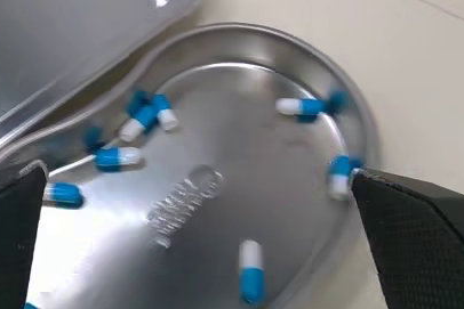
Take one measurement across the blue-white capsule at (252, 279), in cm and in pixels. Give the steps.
Actual size: about 2.5 cm
Endpoints: (251, 240), (253, 303)
Size in pixels = sqrt((253 - 251)^2 + (303 - 240)^2) = 63 px
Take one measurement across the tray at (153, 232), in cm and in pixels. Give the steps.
Actual size: about 16.2 cm
Endpoints: (41, 307), (360, 94)
Size in pixels = sqrt((360 - 41)^2 + (307 - 94)^2) = 384 px
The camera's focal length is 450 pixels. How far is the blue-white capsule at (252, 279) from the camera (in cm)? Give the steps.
Distance from the camera = focal length * actual size / size in pixels = 450 * 2.5 / 63 = 17.9 cm
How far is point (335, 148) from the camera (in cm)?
20.1
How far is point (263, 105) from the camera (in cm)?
21.5
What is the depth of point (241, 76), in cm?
22.4
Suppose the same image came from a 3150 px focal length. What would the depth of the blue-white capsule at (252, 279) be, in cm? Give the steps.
Distance from the camera = focal length * actual size / size in pixels = 3150 * 2.5 / 63 = 125.0 cm
